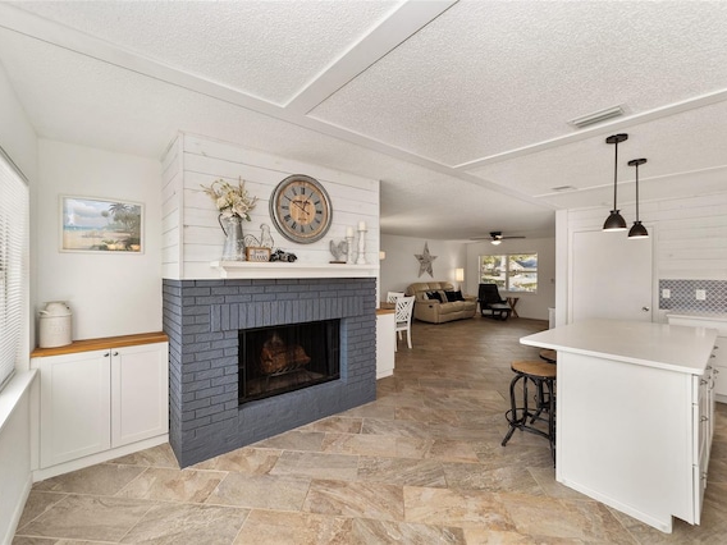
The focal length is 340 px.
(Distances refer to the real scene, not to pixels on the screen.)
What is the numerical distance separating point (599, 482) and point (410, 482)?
1.14 m

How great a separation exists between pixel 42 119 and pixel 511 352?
6224 millimetres

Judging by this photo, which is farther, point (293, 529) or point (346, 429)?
point (346, 429)

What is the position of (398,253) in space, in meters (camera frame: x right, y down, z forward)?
(0.97, -0.51, 9.45)

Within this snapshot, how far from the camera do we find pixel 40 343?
238 centimetres

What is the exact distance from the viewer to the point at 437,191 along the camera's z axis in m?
4.06

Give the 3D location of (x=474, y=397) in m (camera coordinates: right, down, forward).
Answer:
(1.20, 1.35, 3.72)

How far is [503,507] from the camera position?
2.01m

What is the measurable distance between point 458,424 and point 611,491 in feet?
3.96

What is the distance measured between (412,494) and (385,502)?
0.18m

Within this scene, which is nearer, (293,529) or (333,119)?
(293,529)

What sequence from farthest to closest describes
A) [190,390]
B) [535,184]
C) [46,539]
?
[535,184], [190,390], [46,539]

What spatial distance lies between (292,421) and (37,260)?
229 centimetres

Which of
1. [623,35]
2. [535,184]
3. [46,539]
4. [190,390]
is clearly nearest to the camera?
[623,35]

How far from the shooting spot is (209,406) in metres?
2.49

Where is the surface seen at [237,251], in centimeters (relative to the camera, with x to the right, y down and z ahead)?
(-91, -15, 246)

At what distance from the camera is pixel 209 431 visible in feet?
8.15

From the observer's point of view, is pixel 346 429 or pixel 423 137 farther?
pixel 346 429

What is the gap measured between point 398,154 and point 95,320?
278 centimetres

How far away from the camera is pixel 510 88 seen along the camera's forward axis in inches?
70.5

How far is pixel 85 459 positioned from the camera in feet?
7.78

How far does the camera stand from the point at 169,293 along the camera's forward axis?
2.73 meters

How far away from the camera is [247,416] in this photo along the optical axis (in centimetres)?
268
